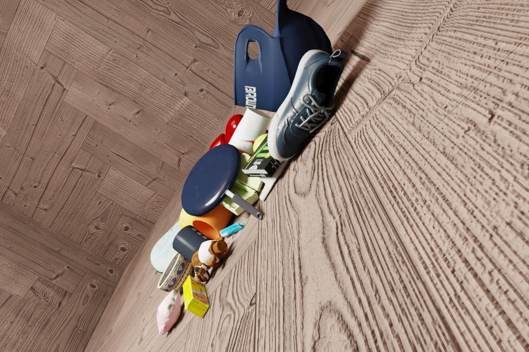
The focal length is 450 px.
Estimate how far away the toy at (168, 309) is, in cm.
104.4
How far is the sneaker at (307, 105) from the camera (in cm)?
86.0
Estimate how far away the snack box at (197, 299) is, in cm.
93.0
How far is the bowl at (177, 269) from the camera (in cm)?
116.7
